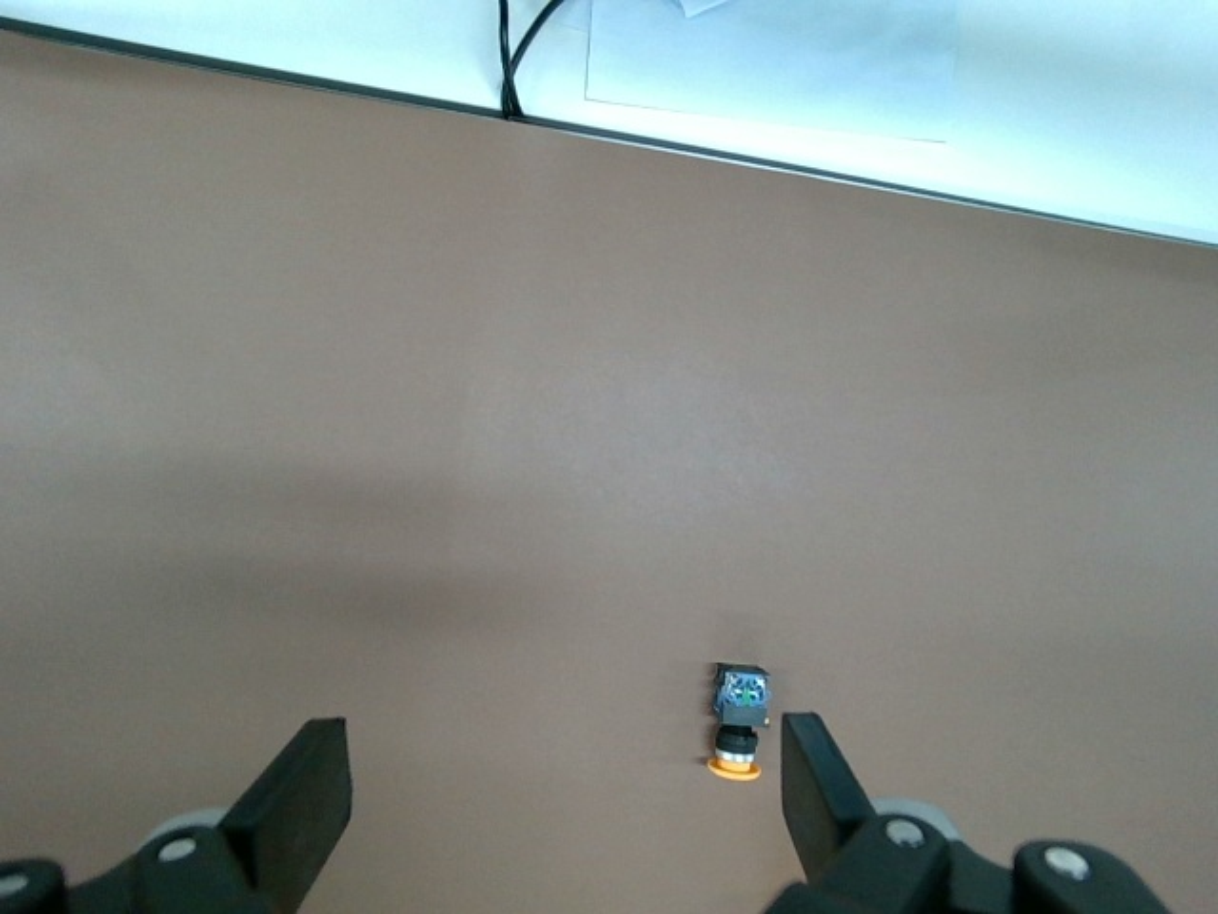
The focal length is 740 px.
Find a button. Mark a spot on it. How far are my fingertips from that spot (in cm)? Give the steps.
Where the fingertips would meet: at (565, 728), depth: about 16.4 cm
Button: at (739, 720), depth: about 53.1 cm
Forward = object depth - fingertip depth = 53.1 - 16.4 = 36.7 cm
Right of the fingertips: about 10.2 cm
Down from the fingertips: about 12.9 cm
Straight-line distance = sqrt(forward^2 + right^2 + down^2) = sqrt(36.7^2 + 10.2^2 + 12.9^2) = 40.2 cm
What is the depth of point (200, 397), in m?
0.52
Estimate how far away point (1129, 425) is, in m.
0.59
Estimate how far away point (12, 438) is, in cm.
50.3
